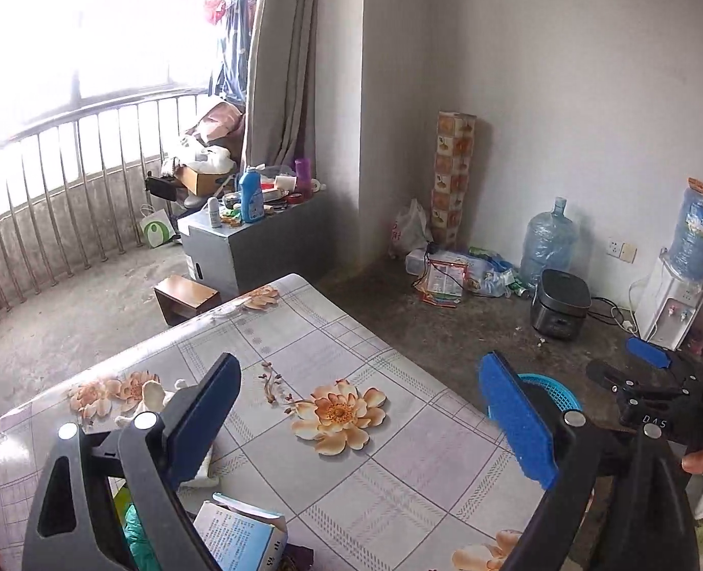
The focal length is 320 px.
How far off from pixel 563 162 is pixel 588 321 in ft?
2.582

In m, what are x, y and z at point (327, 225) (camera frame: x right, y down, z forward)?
(-0.113, -0.280, 1.455)

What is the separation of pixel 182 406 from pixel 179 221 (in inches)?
49.36

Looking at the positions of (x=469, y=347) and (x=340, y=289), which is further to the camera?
(x=340, y=289)

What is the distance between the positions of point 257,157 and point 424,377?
1297mm

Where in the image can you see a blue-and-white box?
(242, 542)

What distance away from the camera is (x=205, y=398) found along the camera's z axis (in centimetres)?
8.6

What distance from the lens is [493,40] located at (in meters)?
1.122

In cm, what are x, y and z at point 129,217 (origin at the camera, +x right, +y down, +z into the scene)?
(-158.2, -45.9, 178.5)

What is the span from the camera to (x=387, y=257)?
170.0 cm

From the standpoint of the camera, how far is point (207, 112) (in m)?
1.353

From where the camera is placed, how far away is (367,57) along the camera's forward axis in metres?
1.068

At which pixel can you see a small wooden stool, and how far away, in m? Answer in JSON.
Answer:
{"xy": [186, 299], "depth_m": 1.038}

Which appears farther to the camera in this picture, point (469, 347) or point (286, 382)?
point (469, 347)

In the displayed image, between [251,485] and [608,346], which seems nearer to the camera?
[251,485]

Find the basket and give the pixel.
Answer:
[552,389]

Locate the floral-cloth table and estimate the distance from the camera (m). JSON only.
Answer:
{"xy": [411, 462], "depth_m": 0.283}

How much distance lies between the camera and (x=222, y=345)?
0.426 meters

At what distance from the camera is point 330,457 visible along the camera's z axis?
290mm

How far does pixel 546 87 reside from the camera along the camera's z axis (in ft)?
3.549

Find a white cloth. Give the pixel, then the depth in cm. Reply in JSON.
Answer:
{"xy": [155, 396], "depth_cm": 26.7}

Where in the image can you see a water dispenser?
(672, 304)

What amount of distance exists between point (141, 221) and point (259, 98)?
1.322 meters
